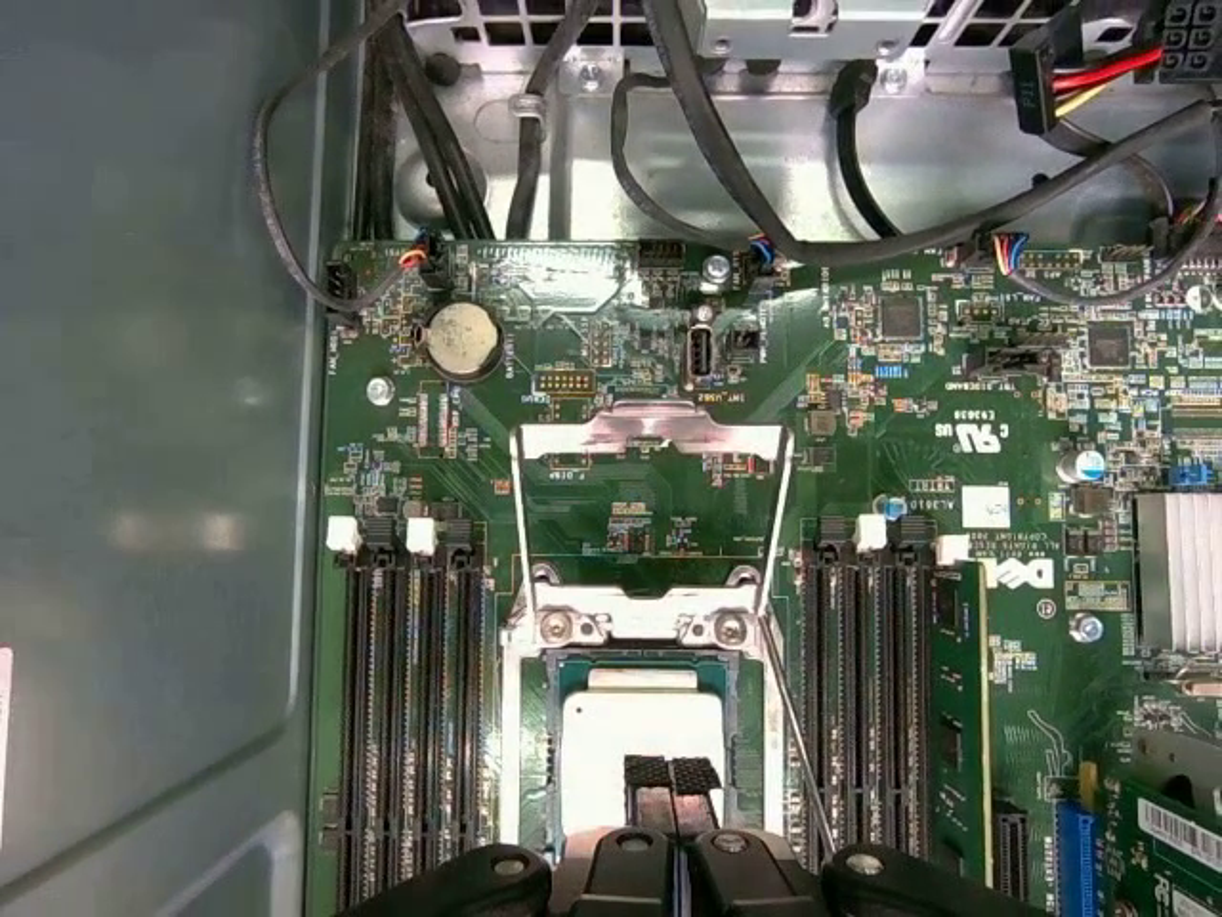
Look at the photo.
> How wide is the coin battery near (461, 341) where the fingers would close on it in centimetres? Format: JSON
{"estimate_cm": 2.1}
